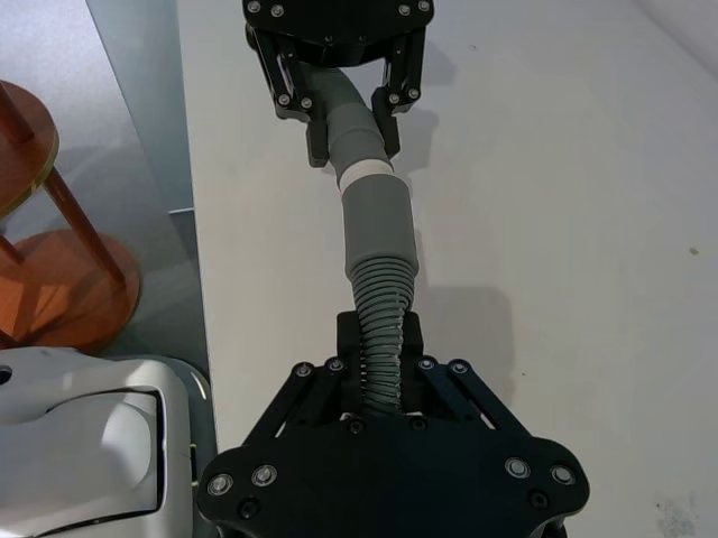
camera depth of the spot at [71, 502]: 18.5 inches
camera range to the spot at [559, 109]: 13.6 inches
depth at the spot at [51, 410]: 21.0 inches
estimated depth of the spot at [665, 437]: 8.7 inches
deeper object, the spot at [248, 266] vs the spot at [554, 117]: the spot at [554, 117]
